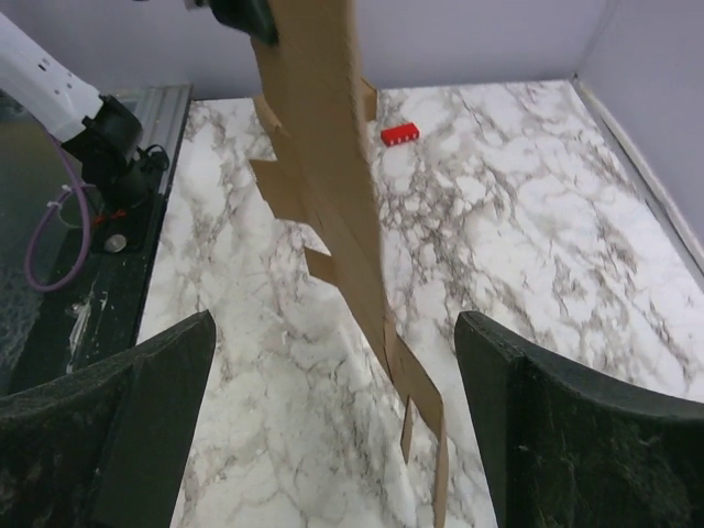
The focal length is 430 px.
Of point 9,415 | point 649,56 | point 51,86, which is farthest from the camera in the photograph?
point 649,56

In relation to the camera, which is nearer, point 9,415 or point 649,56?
point 9,415

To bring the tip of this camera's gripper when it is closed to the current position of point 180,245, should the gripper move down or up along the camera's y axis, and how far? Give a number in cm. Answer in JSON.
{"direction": "up", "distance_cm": 4.6}

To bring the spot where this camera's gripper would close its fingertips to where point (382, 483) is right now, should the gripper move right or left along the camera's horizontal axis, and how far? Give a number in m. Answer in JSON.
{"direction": "right", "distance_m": 0.034}

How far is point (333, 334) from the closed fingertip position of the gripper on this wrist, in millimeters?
371

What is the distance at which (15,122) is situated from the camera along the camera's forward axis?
2.464 ft

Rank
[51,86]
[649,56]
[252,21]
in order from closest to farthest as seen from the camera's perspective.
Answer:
1. [252,21]
2. [51,86]
3. [649,56]

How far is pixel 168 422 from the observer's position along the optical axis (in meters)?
0.111

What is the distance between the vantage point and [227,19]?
30.3 centimetres

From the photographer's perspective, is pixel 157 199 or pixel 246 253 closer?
pixel 246 253

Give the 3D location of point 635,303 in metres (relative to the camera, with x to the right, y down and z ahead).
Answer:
(0.349, 0.046, 0.532)

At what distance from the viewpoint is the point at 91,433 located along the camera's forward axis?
0.078 m

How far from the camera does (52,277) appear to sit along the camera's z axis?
56.4 cm

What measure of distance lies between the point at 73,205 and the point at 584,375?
0.729 m

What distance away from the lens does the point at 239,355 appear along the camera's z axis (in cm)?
50.0

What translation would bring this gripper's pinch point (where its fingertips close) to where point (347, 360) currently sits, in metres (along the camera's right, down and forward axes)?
(-0.001, 0.089, 0.346)

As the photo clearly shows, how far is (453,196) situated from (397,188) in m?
0.084

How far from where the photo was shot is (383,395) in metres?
0.471

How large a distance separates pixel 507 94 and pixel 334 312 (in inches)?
21.36

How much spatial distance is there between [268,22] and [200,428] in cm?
38.9

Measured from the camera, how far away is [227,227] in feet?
2.009

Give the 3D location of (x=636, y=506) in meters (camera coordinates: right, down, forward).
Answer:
(0.041, 0.035, 0.062)

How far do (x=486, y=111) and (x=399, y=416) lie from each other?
21.81 inches

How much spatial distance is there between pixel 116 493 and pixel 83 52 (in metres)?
0.887

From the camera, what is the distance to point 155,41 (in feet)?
2.439

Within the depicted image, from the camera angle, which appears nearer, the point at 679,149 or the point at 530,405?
the point at 530,405

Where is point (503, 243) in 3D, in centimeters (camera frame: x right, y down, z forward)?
(20.3, -3.0, 58.8)
